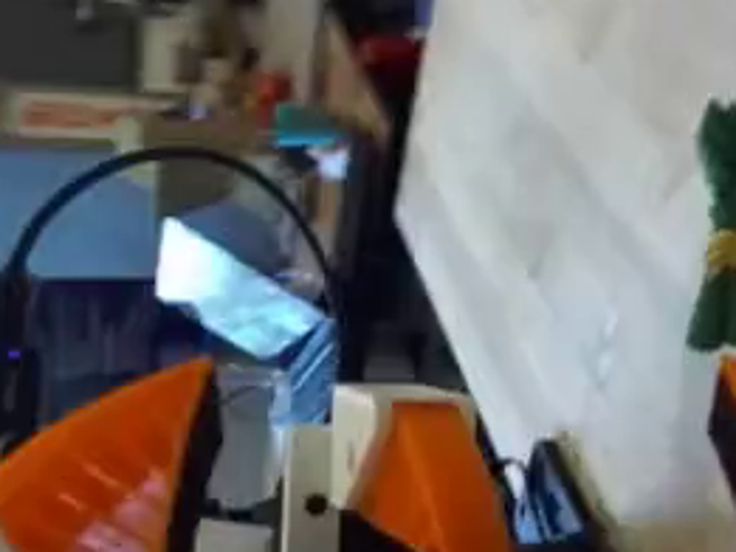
Given the point at 15,108 and the point at 32,522, the farther one from the lens is the point at 15,108.
Between the point at 12,23 and the point at 576,294, the greater distance from the camera belongs to the point at 12,23.
The distance between the lens and the point at 604,387 is 564 millimeters.
The scene depth at the point at 607,319 is 563 millimeters.
The scene depth at the point at 179,83 is 4102 millimeters.
Straight-line distance, the point at 32,522 to the point at 15,108: 4307 millimeters.
